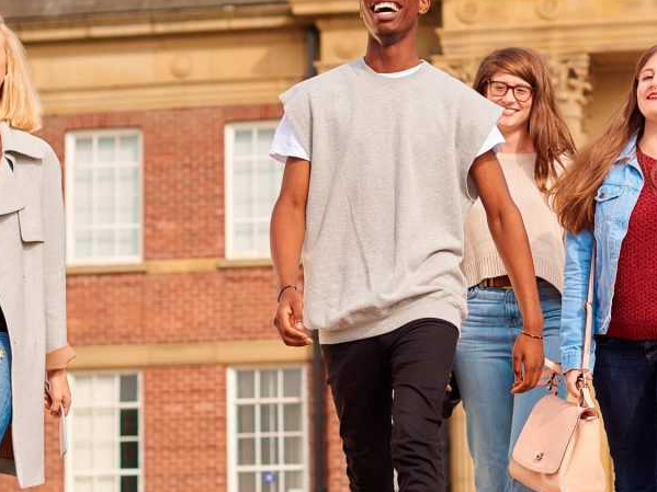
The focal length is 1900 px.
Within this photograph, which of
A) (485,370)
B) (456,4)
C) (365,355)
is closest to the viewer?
(365,355)

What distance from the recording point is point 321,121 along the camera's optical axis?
21.8 feet

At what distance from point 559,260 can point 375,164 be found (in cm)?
159

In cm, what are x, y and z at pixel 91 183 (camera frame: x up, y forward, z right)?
(81, 2442, -306)

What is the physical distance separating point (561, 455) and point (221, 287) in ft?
55.6

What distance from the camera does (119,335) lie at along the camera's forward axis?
938 inches

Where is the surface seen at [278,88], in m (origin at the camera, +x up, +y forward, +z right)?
(1.98, 23.81, -0.63)

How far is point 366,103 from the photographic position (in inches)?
263

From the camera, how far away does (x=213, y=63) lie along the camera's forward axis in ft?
78.7

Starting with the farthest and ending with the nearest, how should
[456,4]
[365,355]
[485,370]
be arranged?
[456,4] > [485,370] > [365,355]

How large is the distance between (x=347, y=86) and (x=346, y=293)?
793 mm

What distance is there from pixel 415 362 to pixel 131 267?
58.6 ft

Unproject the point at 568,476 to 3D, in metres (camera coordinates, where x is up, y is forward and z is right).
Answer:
(-0.84, 6.91, 0.87)

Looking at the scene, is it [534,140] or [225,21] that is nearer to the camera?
[534,140]

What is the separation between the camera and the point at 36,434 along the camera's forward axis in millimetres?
6700

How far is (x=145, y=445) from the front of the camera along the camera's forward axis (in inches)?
931

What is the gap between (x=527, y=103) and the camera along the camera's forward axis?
26.4 feet

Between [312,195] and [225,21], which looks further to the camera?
[225,21]

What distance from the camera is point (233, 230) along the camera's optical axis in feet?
78.9

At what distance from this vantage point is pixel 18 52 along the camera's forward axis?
23.4 ft

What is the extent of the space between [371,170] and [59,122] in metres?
18.2

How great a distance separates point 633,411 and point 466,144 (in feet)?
4.08
